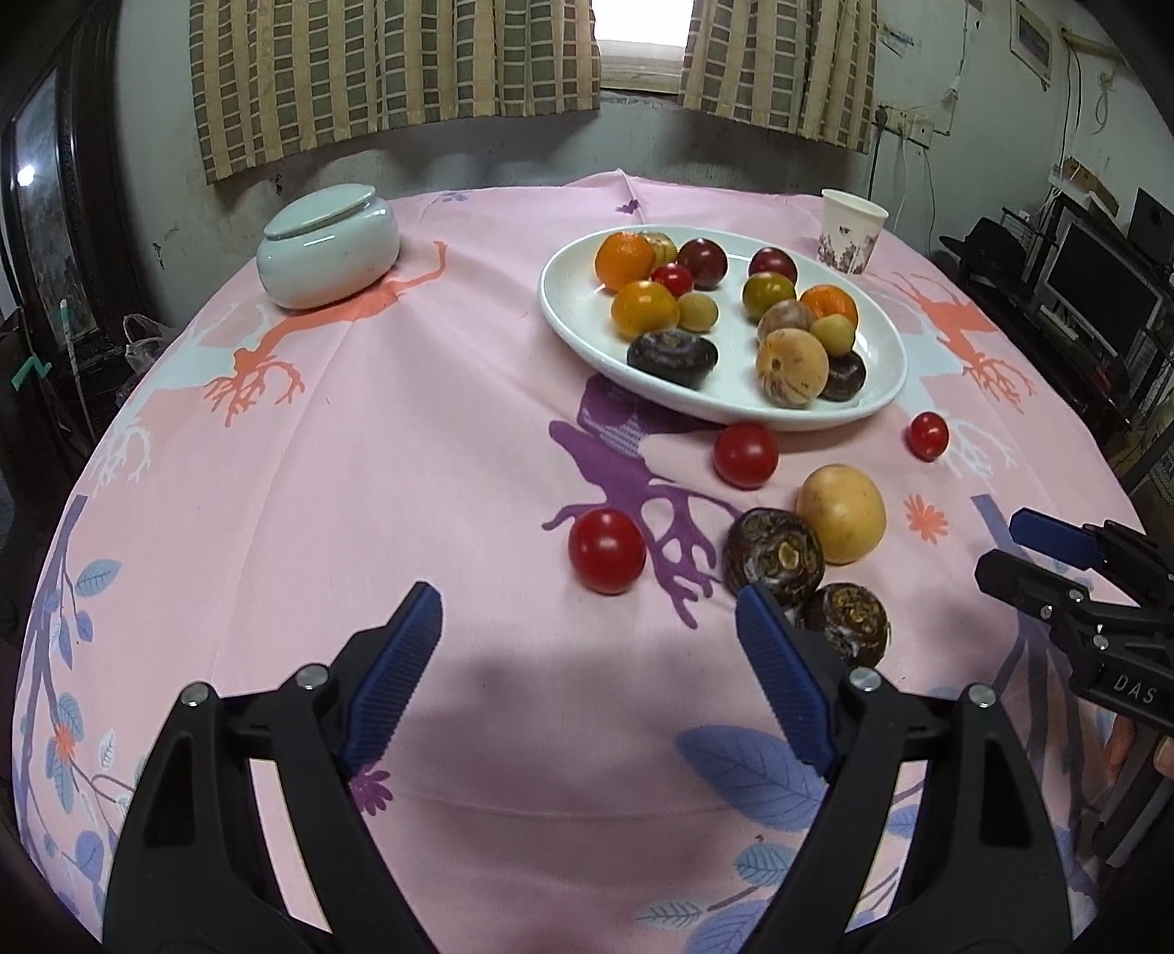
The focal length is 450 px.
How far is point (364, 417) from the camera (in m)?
0.23
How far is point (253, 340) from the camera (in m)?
0.29
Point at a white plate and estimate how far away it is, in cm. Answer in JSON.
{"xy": [577, 306], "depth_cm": 29.3}
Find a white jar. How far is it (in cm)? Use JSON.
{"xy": [332, 243], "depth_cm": 28.8}
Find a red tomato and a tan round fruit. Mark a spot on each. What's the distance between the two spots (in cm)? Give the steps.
Red tomato: pixel (605, 544), depth ≈ 16.1 cm
Tan round fruit: pixel (841, 505), depth ≈ 16.8 cm
Gap across the image ≈ 10.1 cm
Depth gap = 16.8 − 16.1 = 0.7 cm
Distance = √(gap across the image² + depth gap²) = √(10.1² + 0.7²) = 10.1 cm
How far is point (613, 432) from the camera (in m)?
0.23
